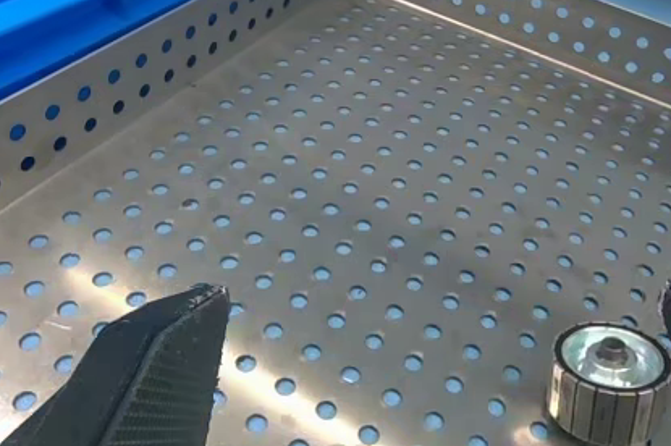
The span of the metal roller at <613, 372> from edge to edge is 3.5 cm.
